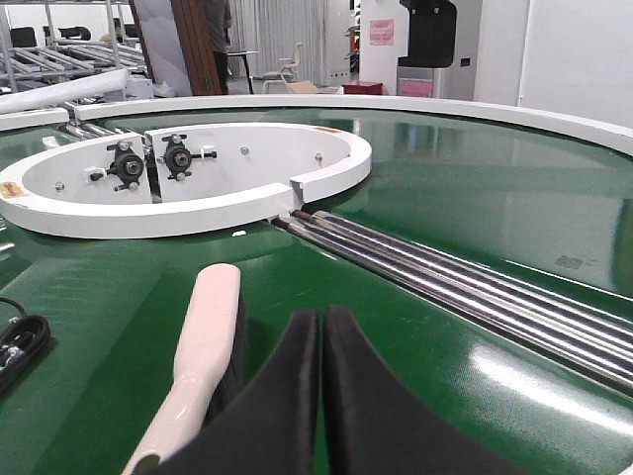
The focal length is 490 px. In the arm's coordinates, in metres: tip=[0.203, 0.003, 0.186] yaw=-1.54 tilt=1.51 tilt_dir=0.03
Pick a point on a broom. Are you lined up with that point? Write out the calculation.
Broom: at (214, 327)
Going straight down, the gripper lands: below the picture
Gap right in the picture ≈ -0.071 m
Gap up in the picture ≈ 0.182 m
Picture right, in the arm's axes = (cos(yaw), sin(yaw)) = (cos(-1.54), sin(-1.54)) = (0.031, -1.000)
Picture up, in the arm's axes = (-sin(yaw), cos(yaw)) = (1.000, 0.031)
Move = gap right * picture right + gap up * picture up = -0.071 * (0.031, -1.000) + 0.182 * (1.000, 0.031) = (0.180, 0.077) m
Goal = tip + move = (0.203, 0.003) + (0.180, 0.077) = (0.383, 0.080) m
Length of the move = sqrt(0.180^2 + 0.077^2) = 0.196 m
Lined up (within 0.02 m)? 0.196 >= 0.02, so no
